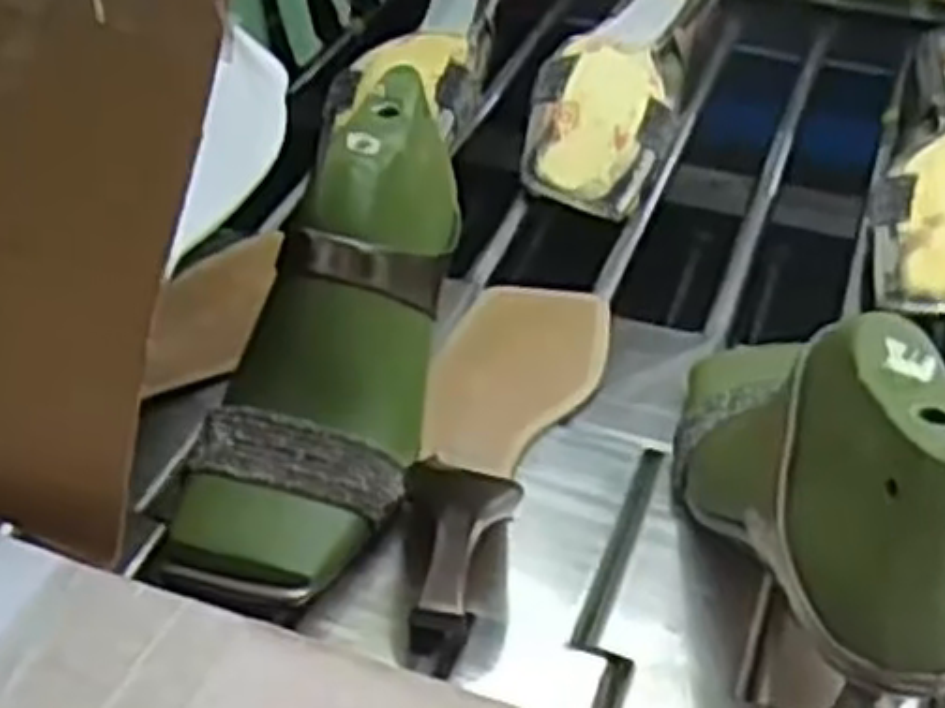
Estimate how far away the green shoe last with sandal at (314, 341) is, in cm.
57.0
